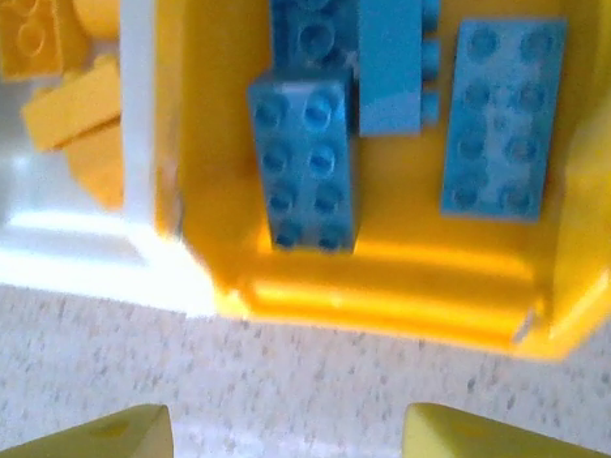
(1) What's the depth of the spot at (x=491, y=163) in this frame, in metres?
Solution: Approximately 0.17 metres.
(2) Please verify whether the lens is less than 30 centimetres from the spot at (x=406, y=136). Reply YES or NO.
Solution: YES.
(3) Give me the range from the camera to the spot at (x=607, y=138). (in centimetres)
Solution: Approximately 12 centimetres.
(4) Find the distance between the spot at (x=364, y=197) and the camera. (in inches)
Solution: Approximately 8 inches.
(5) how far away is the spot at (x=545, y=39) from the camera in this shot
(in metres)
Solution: Approximately 0.16 metres.
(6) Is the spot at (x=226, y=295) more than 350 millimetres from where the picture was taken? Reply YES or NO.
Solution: NO.
